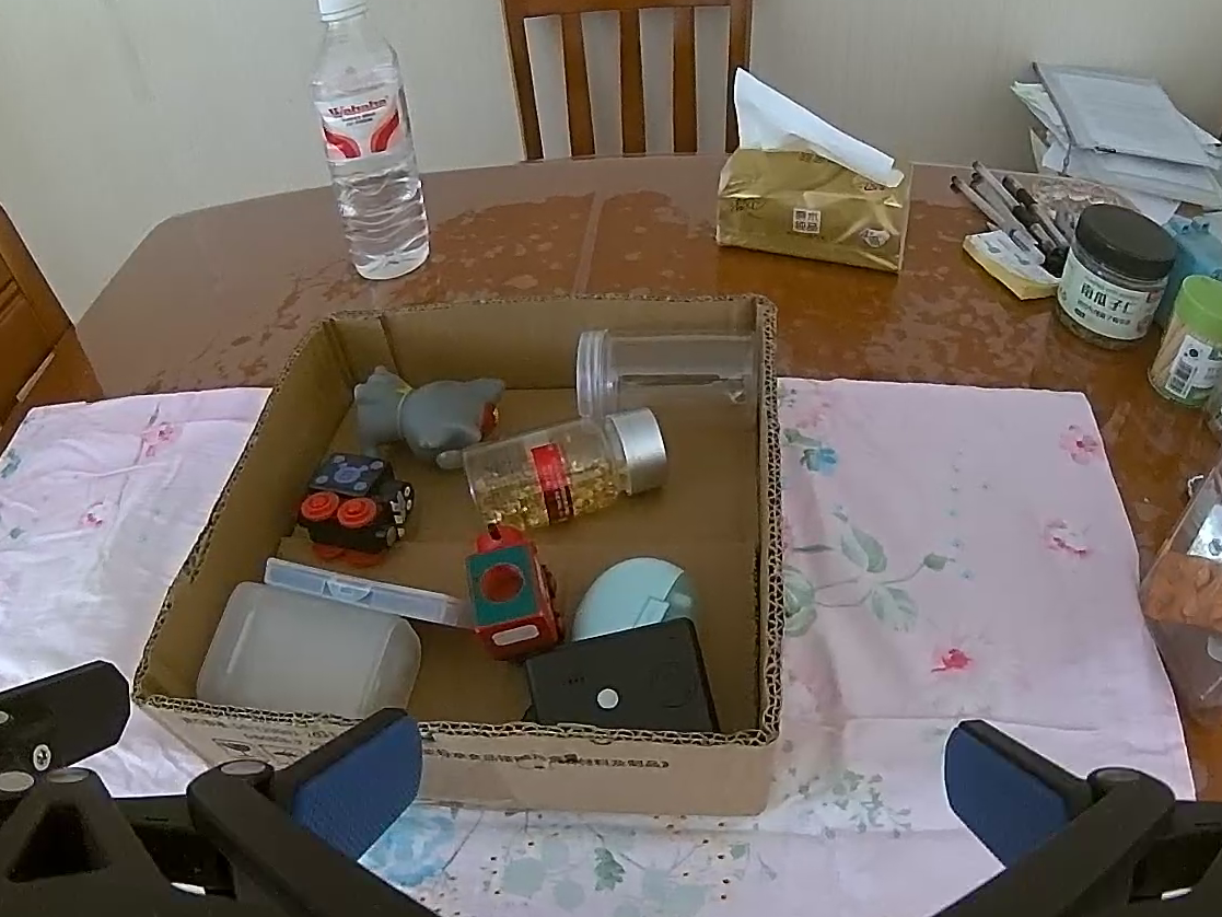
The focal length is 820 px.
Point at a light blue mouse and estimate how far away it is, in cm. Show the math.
Position in the image: (632, 596)
Edge pixels: (579, 603), (692, 584)
Apparent size = √((692 - 579)² + (603 - 584)²) = 115 px
True size ≈ 4.8 cm
Depth = focal length × true size / apparent size = 820 × 4.8 / 115 = 34.2 cm
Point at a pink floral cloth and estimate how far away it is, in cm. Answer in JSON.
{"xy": [965, 570], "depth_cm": 38.5}
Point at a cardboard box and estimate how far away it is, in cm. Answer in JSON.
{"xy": [210, 547], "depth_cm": 32.1}
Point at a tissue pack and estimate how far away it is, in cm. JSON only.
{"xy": [812, 210], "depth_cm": 51.9}
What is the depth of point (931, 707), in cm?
34.0
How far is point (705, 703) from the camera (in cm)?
30.2
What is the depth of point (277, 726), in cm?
26.1
